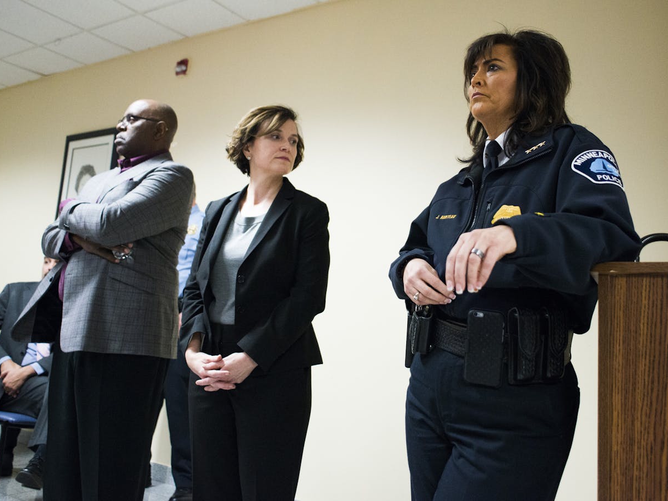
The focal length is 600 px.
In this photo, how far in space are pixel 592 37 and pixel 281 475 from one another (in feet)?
7.97

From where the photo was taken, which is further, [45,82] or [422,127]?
[45,82]

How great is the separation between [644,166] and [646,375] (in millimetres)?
2144

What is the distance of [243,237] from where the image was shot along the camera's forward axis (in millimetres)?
1857

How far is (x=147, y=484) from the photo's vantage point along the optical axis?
358 cm

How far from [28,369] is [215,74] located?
7.48ft

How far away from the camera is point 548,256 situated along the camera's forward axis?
0.96 meters

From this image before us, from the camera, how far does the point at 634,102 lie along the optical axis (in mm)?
2724

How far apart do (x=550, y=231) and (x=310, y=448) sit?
2.70 m

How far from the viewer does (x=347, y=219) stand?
3.46 m

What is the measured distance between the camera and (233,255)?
1.82m

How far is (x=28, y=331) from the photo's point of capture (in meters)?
1.92

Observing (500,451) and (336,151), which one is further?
(336,151)

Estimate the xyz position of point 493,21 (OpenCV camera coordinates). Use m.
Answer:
(0.81, -1.17, 3.12)

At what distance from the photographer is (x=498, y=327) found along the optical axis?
1075 mm

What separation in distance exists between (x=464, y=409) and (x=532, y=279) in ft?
0.86

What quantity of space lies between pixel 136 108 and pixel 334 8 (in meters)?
2.03

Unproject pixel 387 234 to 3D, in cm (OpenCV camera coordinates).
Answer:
(29, -9, 329)

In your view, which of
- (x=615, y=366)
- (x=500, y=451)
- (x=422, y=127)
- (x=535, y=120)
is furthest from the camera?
(x=422, y=127)

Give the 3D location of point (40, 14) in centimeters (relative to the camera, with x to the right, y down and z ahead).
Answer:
(-208, -168, 421)

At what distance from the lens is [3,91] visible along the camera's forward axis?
571 centimetres

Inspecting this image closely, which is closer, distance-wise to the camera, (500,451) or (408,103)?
(500,451)

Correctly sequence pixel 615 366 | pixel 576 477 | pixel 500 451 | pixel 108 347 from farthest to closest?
pixel 576 477, pixel 108 347, pixel 500 451, pixel 615 366
